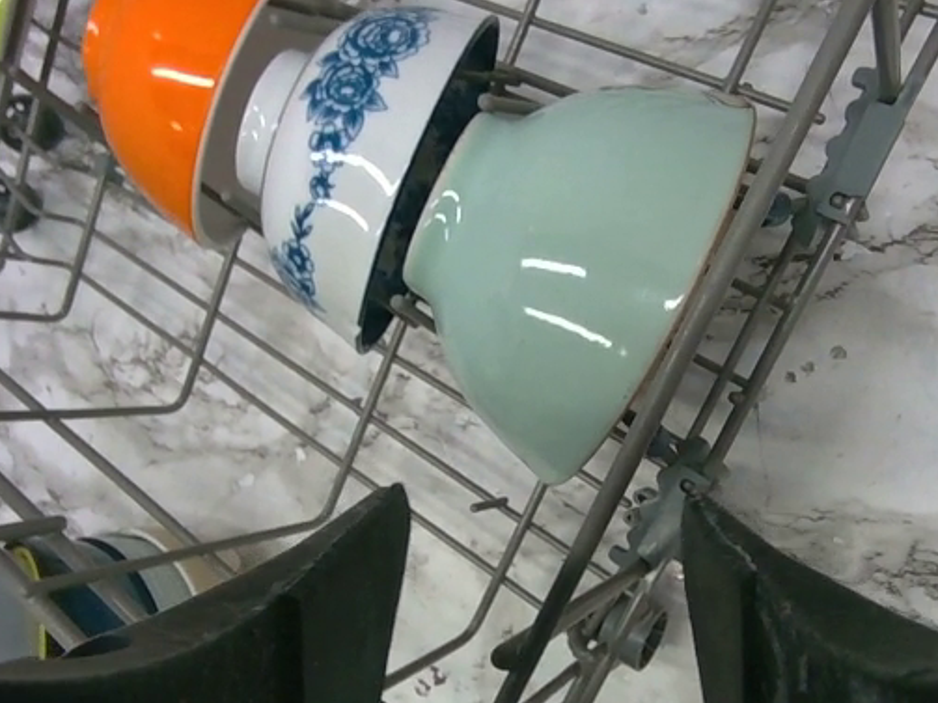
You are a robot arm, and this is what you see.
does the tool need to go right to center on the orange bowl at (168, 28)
No
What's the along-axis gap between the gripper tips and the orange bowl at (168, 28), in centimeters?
16.1 cm
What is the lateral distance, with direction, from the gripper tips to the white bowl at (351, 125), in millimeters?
Left by 52 mm
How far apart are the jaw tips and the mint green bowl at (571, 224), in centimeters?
6.5 cm
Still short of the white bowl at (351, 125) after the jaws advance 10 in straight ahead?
No
